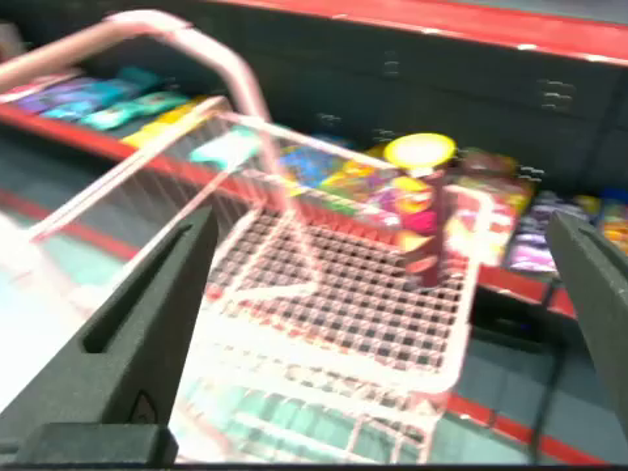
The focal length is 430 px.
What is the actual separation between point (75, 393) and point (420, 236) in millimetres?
510

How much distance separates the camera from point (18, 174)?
2004 millimetres

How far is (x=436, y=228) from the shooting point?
20.94 inches

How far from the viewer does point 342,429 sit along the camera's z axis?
42.20 inches

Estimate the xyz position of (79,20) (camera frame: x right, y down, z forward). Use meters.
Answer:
(-0.744, -0.687, 1.435)

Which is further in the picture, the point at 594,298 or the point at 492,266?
the point at 492,266

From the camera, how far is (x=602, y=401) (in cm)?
95.0

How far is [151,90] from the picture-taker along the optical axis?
1350 millimetres

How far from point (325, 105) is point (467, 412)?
2.754ft

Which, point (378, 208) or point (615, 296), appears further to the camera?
point (378, 208)

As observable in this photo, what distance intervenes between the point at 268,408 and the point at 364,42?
0.94 m

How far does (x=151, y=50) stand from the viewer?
4.258 feet

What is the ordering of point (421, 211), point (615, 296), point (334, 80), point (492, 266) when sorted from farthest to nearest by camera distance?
point (334, 80)
point (492, 266)
point (421, 211)
point (615, 296)

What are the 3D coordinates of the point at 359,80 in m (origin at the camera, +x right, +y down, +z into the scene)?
(0.109, -0.366, 1.004)

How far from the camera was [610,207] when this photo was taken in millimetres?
789

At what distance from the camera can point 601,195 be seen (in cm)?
85.1

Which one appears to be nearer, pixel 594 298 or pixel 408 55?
pixel 594 298

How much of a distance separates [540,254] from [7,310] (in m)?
1.65

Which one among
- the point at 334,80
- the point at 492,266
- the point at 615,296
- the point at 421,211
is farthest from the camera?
the point at 334,80

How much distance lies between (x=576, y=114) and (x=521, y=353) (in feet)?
2.01

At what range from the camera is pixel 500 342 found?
42.30 inches

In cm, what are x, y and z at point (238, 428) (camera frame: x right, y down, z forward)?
(-18.9, 49.5, 109.5)

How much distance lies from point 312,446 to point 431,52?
95.6cm
